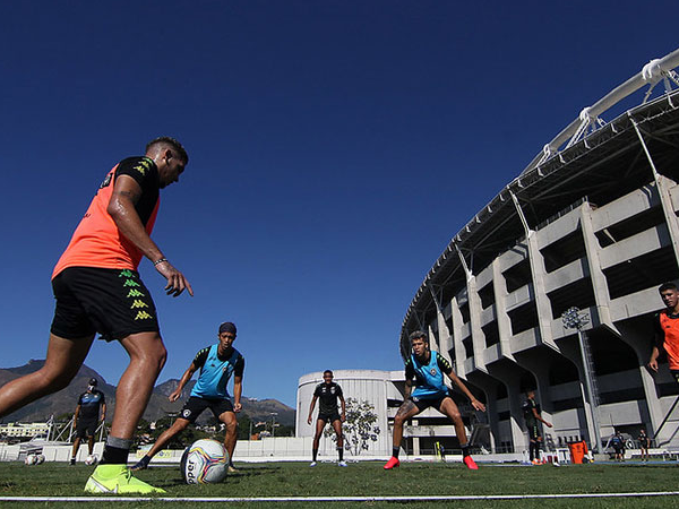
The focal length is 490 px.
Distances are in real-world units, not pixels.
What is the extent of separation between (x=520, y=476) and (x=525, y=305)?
31.6 m

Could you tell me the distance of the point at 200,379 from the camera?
7.37 meters

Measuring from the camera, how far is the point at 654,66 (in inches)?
1470

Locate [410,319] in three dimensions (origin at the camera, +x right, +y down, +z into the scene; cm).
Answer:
(837, 778, 5927)

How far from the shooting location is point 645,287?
32.7 m

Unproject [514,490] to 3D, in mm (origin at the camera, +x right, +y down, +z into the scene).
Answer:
(1284, 1740, 3691)

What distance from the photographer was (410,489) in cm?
383

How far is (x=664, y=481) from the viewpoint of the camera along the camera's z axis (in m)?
4.68

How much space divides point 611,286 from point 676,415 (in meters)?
9.55

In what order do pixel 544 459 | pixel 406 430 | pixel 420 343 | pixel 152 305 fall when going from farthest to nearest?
pixel 406 430
pixel 544 459
pixel 420 343
pixel 152 305

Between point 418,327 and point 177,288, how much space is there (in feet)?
188

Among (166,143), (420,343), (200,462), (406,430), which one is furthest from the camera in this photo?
(406,430)

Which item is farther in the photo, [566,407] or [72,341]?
[566,407]

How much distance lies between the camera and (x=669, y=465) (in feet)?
31.1

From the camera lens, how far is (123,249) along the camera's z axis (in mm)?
3316

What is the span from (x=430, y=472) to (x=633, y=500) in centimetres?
458

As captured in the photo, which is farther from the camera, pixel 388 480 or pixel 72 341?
pixel 388 480

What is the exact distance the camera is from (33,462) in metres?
10.4

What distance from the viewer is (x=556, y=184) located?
32.9 metres

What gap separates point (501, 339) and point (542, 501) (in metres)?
34.8

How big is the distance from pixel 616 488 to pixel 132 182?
168 inches

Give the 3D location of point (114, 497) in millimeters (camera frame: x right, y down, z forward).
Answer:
(-1220, 1317, 2608)
